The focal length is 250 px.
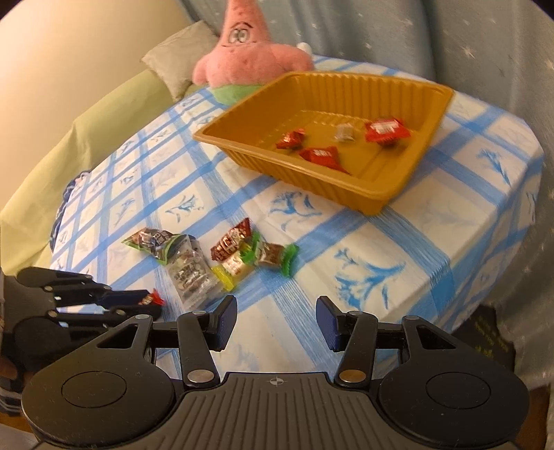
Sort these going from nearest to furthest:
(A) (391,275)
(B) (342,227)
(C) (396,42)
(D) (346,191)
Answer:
(A) (391,275), (D) (346,191), (B) (342,227), (C) (396,42)

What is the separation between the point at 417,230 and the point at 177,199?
320 millimetres

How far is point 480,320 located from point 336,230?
2.934 ft

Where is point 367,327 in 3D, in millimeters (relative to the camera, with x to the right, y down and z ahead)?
(31, 30, 82)

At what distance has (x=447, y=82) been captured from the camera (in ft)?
1.30

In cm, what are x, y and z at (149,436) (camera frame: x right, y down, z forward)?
(-2.4, 3.8, 3.5)

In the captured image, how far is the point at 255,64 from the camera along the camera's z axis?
370 mm

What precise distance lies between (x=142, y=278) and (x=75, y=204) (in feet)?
1.65

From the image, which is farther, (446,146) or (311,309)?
(446,146)

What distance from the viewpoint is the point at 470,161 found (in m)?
0.23

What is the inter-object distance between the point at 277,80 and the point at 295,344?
1.252 ft

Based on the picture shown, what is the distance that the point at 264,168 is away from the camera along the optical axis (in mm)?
294

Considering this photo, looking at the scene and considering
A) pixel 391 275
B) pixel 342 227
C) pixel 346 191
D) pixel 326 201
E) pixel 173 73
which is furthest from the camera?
pixel 173 73

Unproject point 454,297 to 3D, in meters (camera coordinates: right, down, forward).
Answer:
(0.163, 0.053, 0.193)

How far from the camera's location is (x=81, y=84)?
1036mm

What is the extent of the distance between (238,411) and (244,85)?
469 millimetres

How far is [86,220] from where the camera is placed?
46.5cm

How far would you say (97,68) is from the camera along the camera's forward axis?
1.04m

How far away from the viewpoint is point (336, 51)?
1.991 ft

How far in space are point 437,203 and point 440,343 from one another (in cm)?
19.0

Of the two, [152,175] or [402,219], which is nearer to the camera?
[402,219]

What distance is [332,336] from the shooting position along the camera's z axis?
0.318ft

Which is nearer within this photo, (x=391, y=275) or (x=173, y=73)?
(x=391, y=275)
